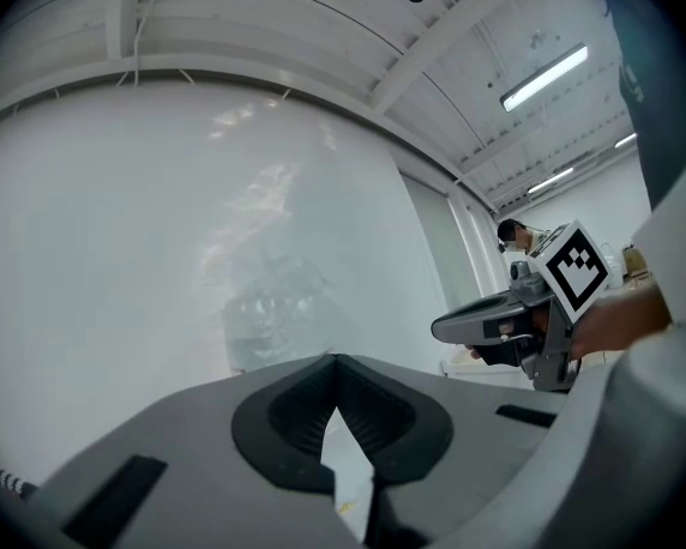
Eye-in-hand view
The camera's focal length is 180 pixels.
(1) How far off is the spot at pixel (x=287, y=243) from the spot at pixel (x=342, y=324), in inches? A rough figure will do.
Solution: Best guess: 15 inches.
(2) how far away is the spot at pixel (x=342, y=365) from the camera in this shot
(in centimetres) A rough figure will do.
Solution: Looks like 10 centimetres.
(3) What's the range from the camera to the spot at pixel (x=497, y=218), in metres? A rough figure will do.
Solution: Its depth is about 3.54 metres.
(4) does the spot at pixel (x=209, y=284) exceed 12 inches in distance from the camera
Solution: Yes.
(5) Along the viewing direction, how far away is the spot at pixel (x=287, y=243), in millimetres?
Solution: Close to 649 millimetres.
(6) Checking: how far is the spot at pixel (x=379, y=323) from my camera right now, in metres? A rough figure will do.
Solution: Estimated at 0.77 metres.
